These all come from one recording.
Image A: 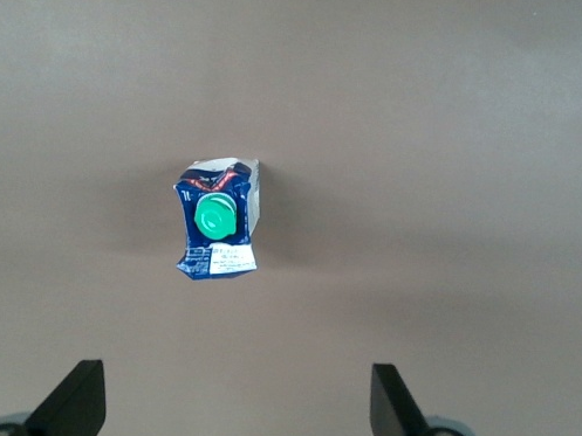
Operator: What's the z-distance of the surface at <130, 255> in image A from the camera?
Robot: Approx. 0.543 m.
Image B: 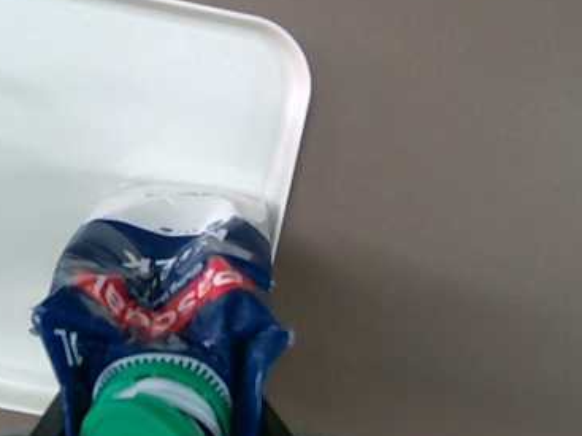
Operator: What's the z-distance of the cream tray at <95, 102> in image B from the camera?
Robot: Approx. 0.300 m.
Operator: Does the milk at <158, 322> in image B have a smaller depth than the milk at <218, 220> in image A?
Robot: Yes.
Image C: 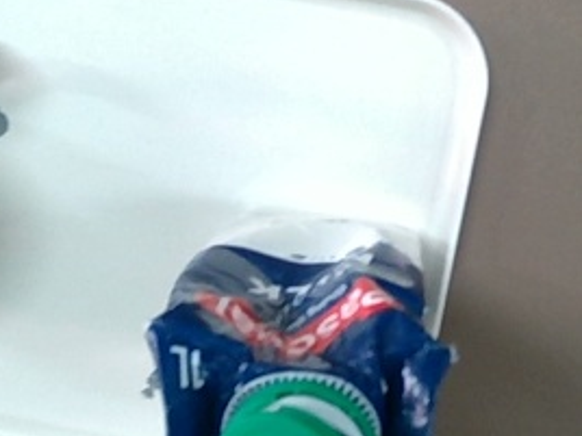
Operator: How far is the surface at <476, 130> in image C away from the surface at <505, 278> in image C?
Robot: Approx. 0.063 m.
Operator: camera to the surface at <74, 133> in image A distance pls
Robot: Approx. 0.508 m.
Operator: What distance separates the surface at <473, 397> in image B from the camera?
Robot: Approx. 0.358 m.
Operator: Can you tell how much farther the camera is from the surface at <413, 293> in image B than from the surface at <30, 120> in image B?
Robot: Approx. 0.046 m.
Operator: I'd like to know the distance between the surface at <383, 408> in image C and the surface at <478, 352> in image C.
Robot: Approx. 0.178 m.
